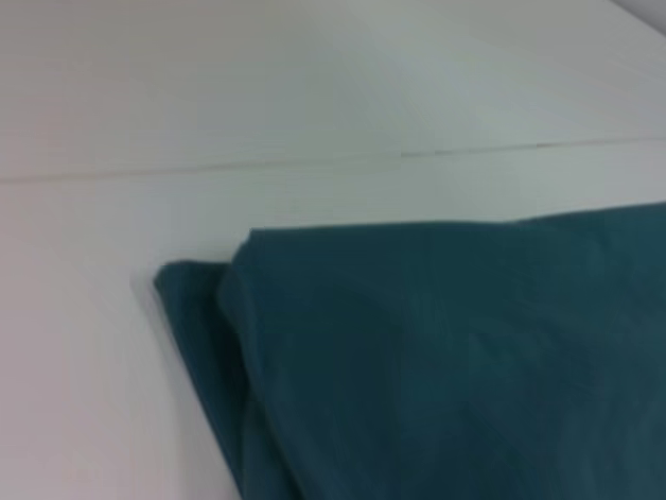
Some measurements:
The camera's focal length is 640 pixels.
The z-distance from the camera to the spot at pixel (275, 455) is 250 millimetres.
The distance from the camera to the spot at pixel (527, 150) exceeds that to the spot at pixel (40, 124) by 152 millimetres.
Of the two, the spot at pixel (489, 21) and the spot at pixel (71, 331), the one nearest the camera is the spot at pixel (71, 331).
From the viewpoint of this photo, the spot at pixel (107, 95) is 437 millimetres away.
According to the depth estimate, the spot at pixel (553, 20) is 845 millimetres from the camera.
